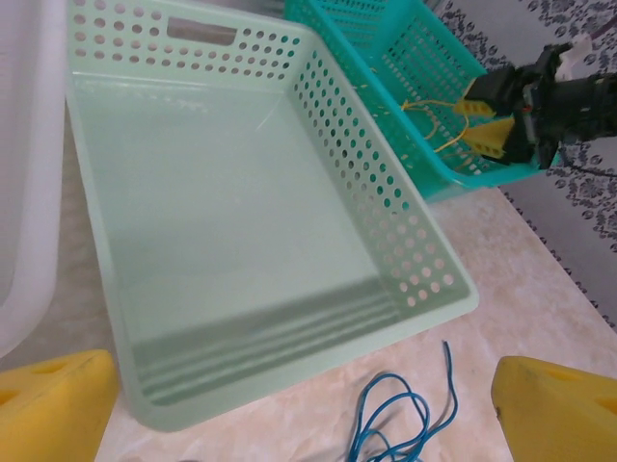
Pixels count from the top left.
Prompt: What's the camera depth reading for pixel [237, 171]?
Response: about 36.4 centimetres

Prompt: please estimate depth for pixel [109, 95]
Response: about 34.6 centimetres

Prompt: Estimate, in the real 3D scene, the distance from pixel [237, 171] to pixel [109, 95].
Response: about 13.5 centimetres

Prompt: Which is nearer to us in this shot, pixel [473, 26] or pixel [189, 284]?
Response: pixel [189, 284]

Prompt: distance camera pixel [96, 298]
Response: about 25.2 centimetres

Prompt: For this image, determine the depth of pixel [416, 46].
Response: about 57.2 centimetres

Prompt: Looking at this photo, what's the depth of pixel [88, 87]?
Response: about 33.9 centimetres

